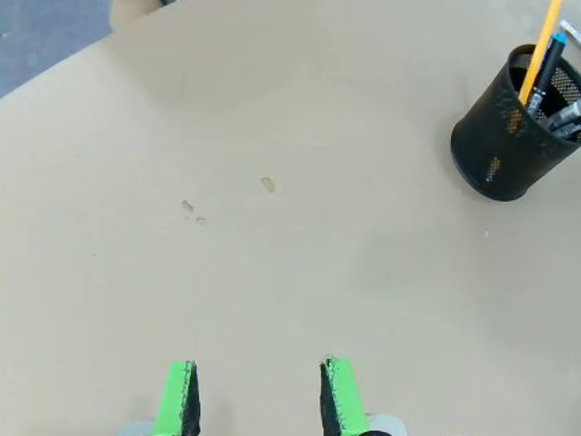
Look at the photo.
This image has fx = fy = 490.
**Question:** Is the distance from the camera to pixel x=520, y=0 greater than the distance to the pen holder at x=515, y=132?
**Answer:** Yes.

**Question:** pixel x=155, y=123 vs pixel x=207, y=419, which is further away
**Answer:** Pixel x=155, y=123 is further away.

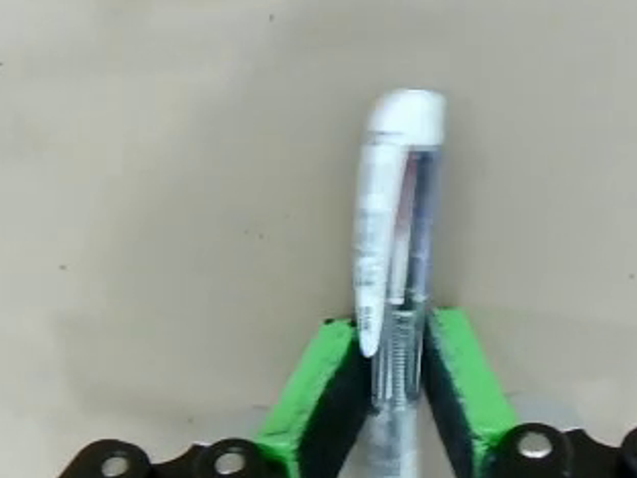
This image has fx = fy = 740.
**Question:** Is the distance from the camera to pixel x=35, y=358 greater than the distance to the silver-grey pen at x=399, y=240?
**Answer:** Yes.

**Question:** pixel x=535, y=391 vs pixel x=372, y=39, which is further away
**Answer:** Pixel x=535, y=391 is further away.

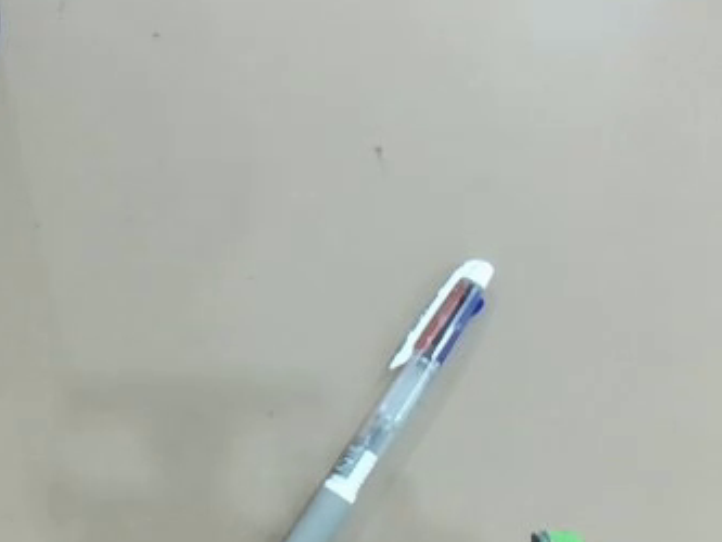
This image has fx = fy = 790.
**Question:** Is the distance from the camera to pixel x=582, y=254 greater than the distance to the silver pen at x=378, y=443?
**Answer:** Yes.

